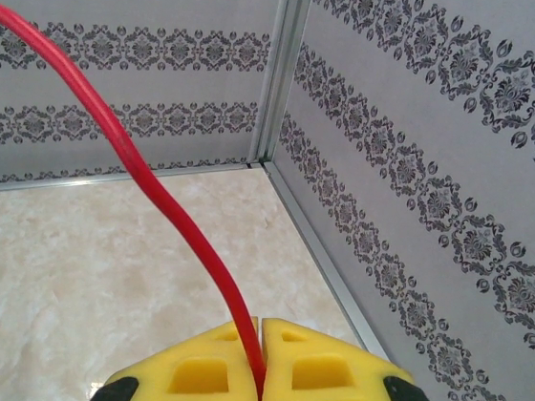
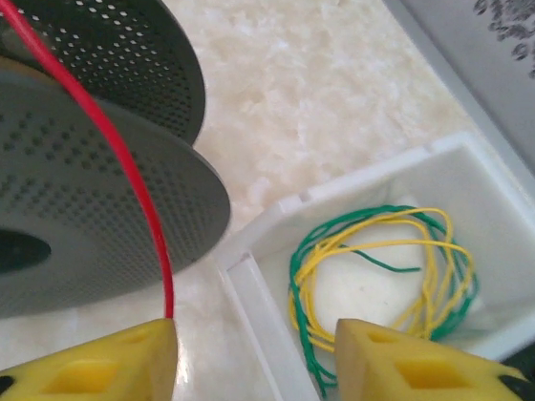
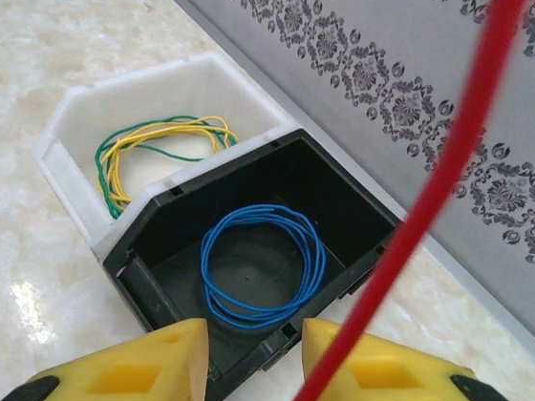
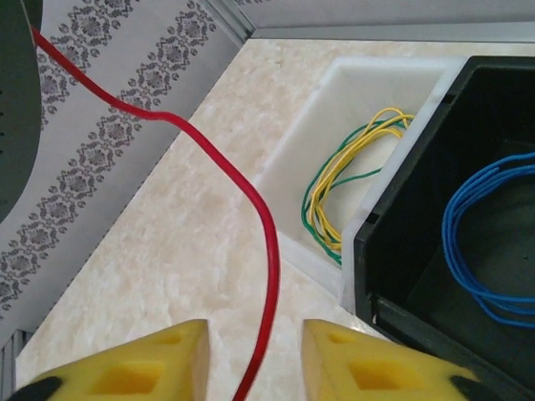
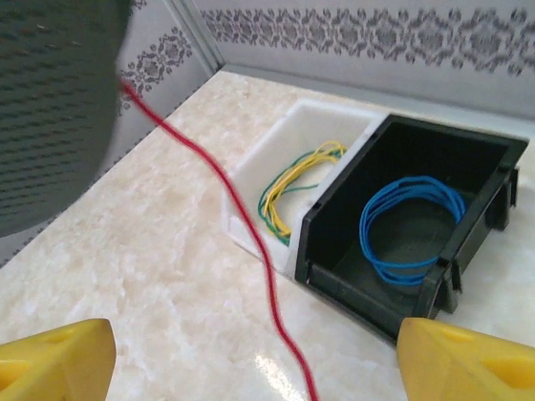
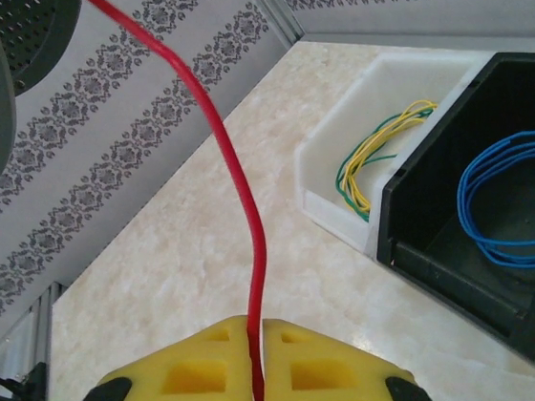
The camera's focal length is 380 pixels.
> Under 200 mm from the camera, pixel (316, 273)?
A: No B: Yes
A
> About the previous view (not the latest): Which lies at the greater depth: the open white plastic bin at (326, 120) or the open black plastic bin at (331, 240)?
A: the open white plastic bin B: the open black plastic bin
A
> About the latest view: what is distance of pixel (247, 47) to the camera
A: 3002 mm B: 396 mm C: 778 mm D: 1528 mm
C
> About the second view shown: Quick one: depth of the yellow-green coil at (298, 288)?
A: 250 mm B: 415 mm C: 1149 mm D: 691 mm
A
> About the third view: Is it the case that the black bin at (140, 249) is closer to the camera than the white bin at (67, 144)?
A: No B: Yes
B
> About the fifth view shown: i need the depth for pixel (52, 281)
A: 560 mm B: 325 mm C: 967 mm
A
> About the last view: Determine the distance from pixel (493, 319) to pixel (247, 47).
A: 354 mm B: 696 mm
B
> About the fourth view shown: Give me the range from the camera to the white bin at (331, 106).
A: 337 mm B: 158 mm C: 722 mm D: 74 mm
A
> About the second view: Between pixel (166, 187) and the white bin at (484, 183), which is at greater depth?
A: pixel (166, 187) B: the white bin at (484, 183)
B
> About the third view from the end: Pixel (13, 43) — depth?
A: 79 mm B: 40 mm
A
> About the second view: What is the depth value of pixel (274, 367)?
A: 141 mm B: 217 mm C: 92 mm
B
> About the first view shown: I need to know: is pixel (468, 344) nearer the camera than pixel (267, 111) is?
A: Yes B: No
A
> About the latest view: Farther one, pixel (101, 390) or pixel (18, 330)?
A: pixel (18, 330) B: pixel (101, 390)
A
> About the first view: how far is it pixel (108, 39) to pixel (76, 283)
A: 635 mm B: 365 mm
B
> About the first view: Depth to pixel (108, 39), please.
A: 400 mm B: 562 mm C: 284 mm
B
